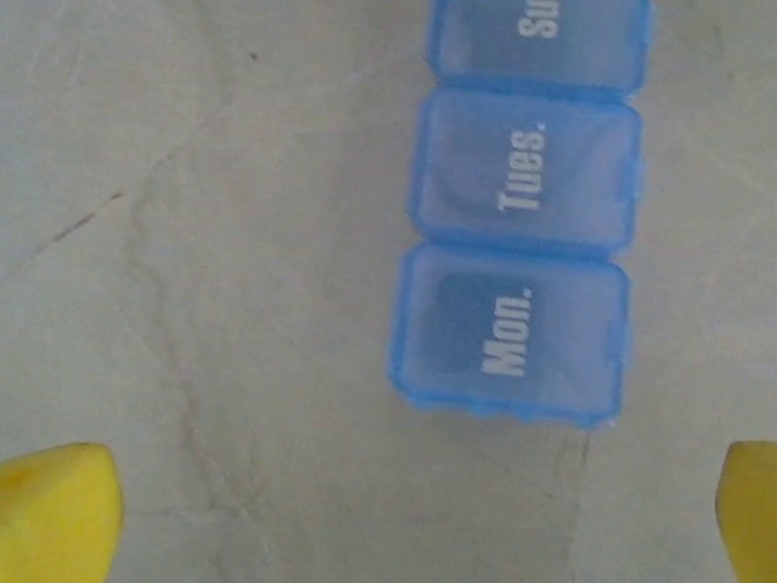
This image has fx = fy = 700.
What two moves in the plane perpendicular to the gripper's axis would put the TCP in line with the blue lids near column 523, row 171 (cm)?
right by 1.9cm and up by 2.6cm
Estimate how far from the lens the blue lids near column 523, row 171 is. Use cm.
12.3cm
